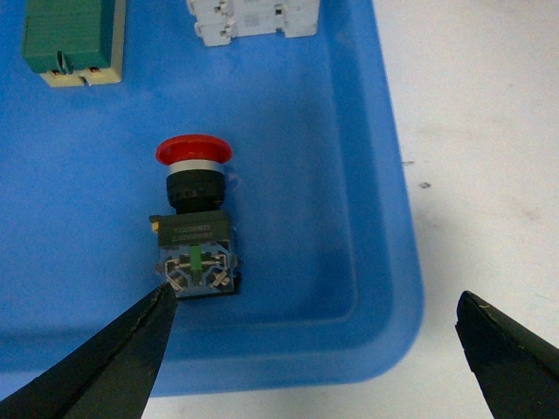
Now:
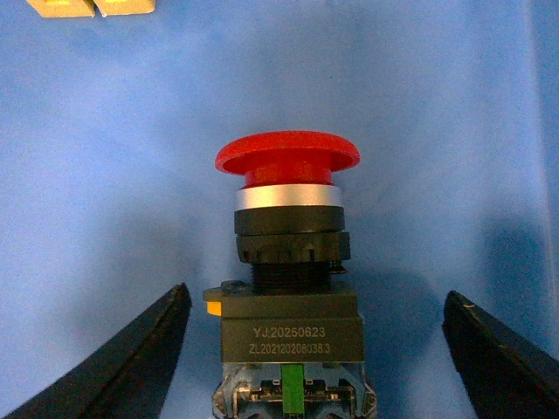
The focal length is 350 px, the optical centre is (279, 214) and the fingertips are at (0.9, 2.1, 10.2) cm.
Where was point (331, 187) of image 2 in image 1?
[214, 162]
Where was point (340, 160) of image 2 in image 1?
[219, 149]
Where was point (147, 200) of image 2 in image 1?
[117, 185]
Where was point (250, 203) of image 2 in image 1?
[172, 171]
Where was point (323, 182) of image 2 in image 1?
[210, 159]
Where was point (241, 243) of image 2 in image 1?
[169, 193]
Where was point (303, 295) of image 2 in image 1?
[199, 212]
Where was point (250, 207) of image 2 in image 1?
[172, 173]
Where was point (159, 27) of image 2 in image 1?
[123, 90]
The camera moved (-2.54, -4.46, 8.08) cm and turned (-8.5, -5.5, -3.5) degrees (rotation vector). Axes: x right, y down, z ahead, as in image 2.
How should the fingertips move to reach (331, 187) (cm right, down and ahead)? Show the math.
Match in image 1: (214, 162)
Lens distortion: small
Corrected for the turn = (214, 162) rotated by (8.5, 5.5, 3.5) degrees = (252, 105)
Disparity in y = 105 − 187 = -82 px
Pixels from centre = 105 − 214 = -109 px
Depth = (focal length × move down − pixels from centre × move ahead) ÷ disparity = (350 × (-4.46) − (-109) × 8.08) ÷ (-82) = (-1561 − (-880.72)) ÷ (-82) = -680.28 ÷ (-82) = 8.3 cm
Right of the camera = (x − centre x) × depth ÷ focal length = (331 − 279) × 8.3 ÷ 350 = 1.2 cm
Down from the camera = (y − centre y) × depth ÷ focal length = (187 − 214) × 8.3 ÷ 350 = -0.6 cm
From the fingertips = (right, down, depth) − fingertips = (1.2, -0.6, 8.3) − (0.9, 2.1, 10.2) = (0.3, -2.7, -1.9) cm
If I closed now, would that point be between the fingertips? no
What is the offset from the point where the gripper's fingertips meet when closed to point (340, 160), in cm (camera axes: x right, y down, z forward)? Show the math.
Match in image 1: (219, 149)
Lens distortion: small
Corrected for the turn = (219, 149) rotated by (8.5, 5.5, 3.5) degrees = (257, 92)
Disparity in x = 257 − 340 = -83 px
Pixels from centre = 257 − 279 = -22 px
Depth = (focal length × move right − pixels from centre × move ahead) ÷ disparity = (350 × (-2.54) − (-22) × 8.08) ÷ (-83) = (-889 − (-177.76)) ÷ (-83) = -711.24 ÷ (-83) = 8.6 cm
Right of the camera = (x − centre x) × depth ÷ focal length = (340 − 279) × 8.6 ÷ 350 = 1.5 cm
Down from the camera = (y − centre y) × depth ÷ focal length = (160 − 214) × 8.6 ÷ 350 = -1.3 cm
From the fingertips = (right, down, depth) − fingertips = (1.5, -1.3, 8.6) − (0.9, 2.1, 10.2) = (0.6, -3.4, -1.6) cm
If I closed now, would that point be between the fingertips? no
